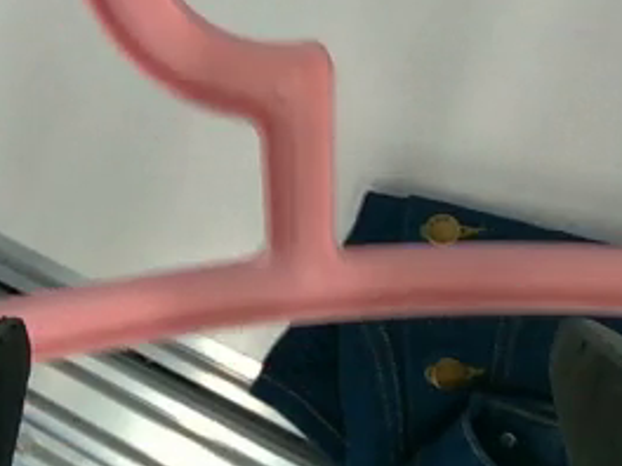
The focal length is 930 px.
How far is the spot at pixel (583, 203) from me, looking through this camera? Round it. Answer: 47 centimeters
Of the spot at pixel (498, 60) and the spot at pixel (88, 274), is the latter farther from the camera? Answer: yes
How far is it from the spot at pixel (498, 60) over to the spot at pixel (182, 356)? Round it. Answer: 25 centimeters
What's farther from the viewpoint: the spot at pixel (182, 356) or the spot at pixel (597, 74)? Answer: the spot at pixel (182, 356)
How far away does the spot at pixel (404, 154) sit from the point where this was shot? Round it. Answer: 50 centimeters
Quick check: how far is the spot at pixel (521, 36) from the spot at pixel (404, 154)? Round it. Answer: 9 centimeters
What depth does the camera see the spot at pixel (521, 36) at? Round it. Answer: 48 centimeters
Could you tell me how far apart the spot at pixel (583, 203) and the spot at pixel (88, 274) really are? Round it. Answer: 29 centimeters
